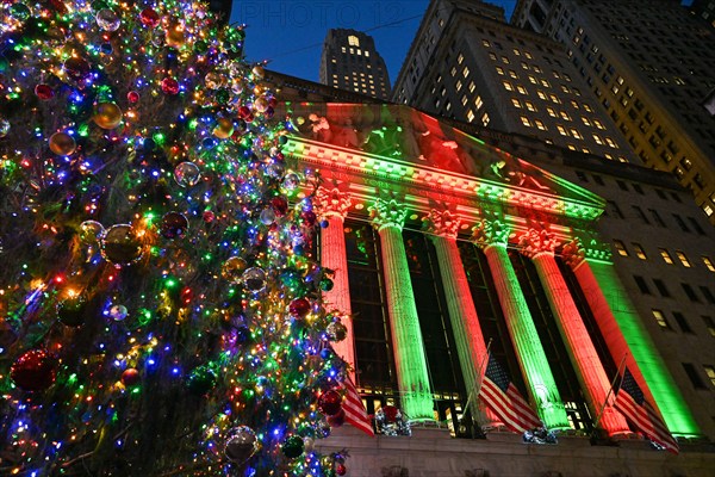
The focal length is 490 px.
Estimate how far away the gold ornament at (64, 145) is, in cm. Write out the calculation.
Edge pixels: (48, 144), (76, 144)
Physical size ≈ 32.5 cm
Apparent size = 76 - 48 = 28 px
Depth = focal length · physical size / apparent size = 490 · 32.5 / 28 = 568.8 cm
